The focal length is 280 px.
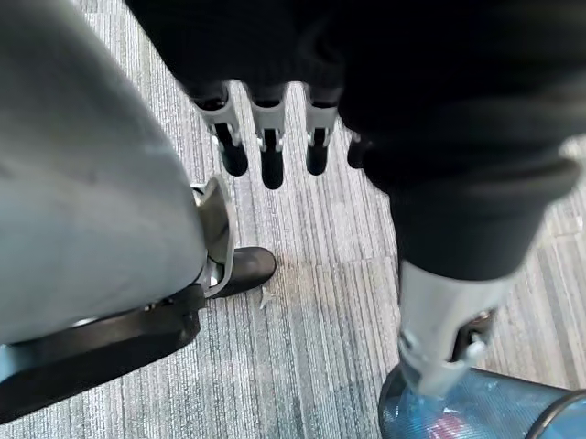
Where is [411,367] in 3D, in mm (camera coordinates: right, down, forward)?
(36, 46, 92)

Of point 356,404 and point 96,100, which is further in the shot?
point 356,404

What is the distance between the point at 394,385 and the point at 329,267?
0.208 metres

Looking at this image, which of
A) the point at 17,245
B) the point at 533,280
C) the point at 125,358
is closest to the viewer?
the point at 17,245

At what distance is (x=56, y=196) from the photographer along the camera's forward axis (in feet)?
0.209

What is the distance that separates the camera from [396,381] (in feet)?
1.434

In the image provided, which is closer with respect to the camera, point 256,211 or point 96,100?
point 96,100

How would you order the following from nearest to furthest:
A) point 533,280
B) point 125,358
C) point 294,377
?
point 125,358
point 294,377
point 533,280

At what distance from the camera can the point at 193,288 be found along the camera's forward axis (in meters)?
0.123

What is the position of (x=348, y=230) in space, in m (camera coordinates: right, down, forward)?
(0.084, 0.003, 0.491)

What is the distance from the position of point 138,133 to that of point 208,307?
1.198ft

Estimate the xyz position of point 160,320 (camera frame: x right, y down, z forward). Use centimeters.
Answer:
(-5.2, 3.5, 10.4)

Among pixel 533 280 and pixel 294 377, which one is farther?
pixel 533 280

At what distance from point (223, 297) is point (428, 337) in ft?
1.231

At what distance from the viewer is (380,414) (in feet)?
1.423

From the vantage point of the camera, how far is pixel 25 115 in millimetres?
56

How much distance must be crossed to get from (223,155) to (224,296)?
0.962 feet

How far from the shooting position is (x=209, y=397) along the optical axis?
38.5 centimetres

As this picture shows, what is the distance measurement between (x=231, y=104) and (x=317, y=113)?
0.130 feet

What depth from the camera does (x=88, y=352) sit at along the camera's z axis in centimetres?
8.4

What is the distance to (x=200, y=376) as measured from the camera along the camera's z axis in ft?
1.274

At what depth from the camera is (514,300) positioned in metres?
0.555

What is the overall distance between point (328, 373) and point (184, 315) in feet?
1.247
